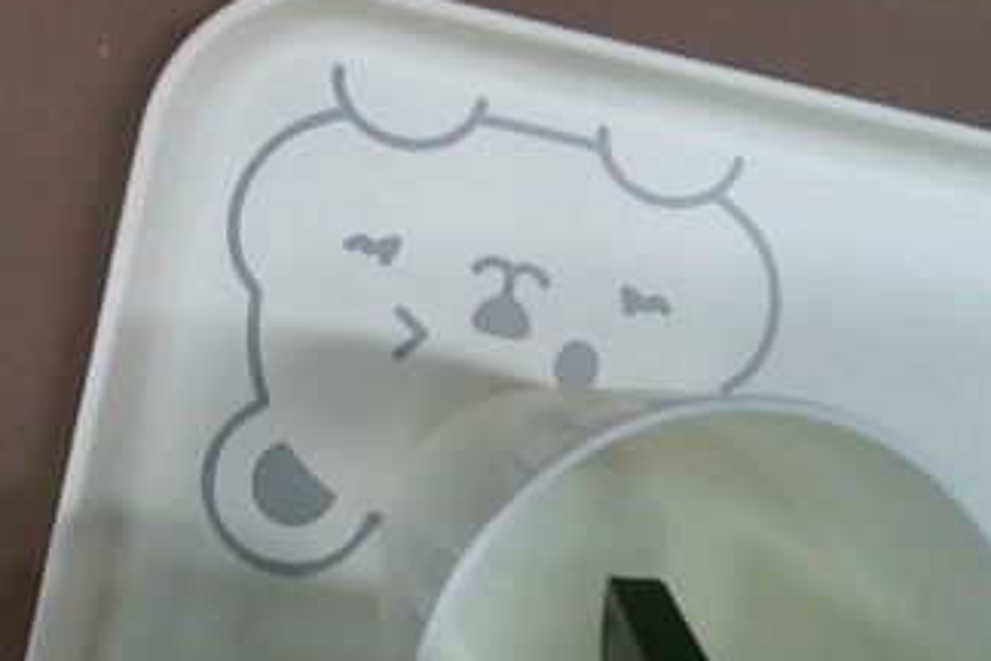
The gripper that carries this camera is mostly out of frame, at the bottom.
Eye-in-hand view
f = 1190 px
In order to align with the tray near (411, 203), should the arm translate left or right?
right
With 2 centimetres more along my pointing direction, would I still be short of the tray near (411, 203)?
Yep
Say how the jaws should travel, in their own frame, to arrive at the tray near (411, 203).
2.5 centimetres to the right; 5.6 centimetres up; 5.3 centimetres forward
